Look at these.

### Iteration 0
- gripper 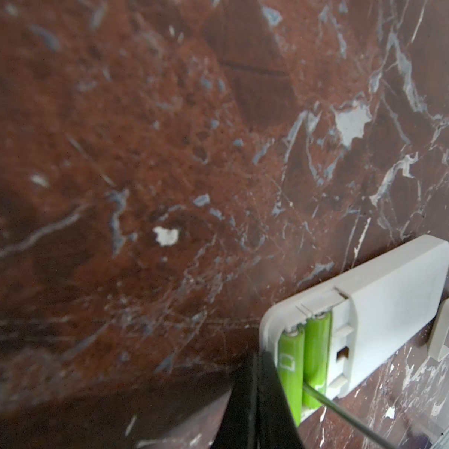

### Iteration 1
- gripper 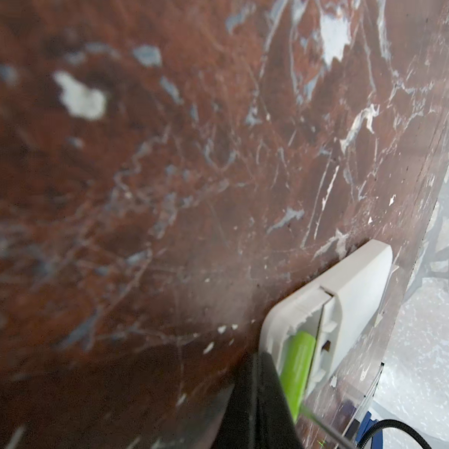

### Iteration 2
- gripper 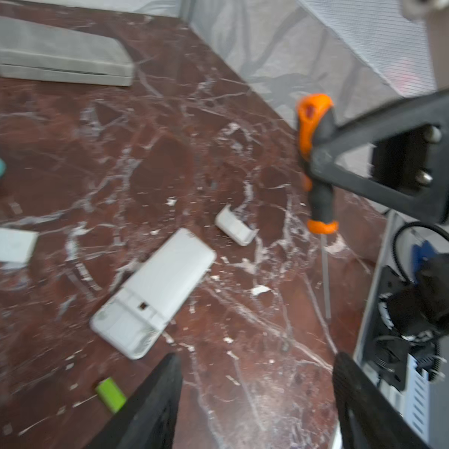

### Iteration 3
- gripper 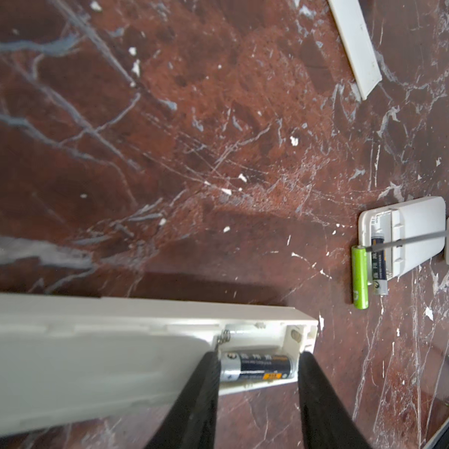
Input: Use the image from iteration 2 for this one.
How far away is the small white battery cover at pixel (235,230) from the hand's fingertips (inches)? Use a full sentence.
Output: The small white battery cover at pixel (235,230) sits 10 inches from the gripper's fingertips.
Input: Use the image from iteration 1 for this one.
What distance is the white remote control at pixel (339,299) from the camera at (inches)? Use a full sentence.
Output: The white remote control at pixel (339,299) sits 5 inches from the camera.
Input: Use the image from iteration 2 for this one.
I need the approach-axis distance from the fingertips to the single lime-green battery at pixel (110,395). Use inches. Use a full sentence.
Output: The forward offset of the single lime-green battery at pixel (110,395) from the gripper's fingertips along the gripper's pointing direction is 2 inches.
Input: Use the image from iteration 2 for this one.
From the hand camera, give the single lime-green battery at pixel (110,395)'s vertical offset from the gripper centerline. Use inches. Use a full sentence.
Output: For the arm to point straight at the single lime-green battery at pixel (110,395), its up/down shift in the gripper's own frame is 4 inches down.
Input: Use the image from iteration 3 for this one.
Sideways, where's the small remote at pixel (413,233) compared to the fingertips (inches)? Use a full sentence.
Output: The horizontal offset in the image from the tool tip to the small remote at pixel (413,233) is 5 inches to the right.
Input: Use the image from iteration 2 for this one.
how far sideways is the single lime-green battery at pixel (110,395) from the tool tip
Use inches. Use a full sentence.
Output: The lateral offset of the single lime-green battery at pixel (110,395) from the gripper fingertips is 4 inches to the left.
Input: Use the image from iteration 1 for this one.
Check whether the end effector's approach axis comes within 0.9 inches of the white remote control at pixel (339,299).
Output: no
